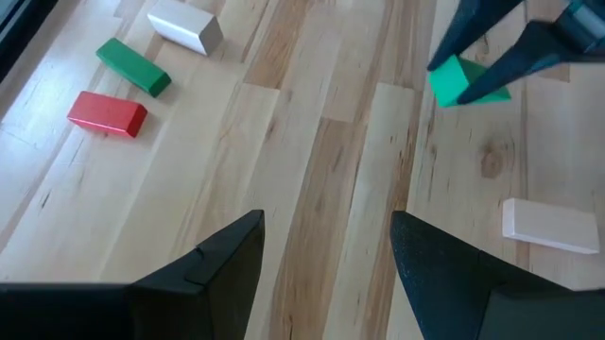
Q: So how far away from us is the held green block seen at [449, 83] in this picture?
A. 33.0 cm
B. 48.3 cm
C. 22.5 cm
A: C.
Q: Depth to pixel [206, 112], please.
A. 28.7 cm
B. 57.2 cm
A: A.
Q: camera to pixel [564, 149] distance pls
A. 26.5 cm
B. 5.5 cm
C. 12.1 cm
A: A.
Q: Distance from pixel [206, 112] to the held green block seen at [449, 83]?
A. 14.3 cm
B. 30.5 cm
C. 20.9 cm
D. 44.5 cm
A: C.
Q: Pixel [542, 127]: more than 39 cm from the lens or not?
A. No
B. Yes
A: A.
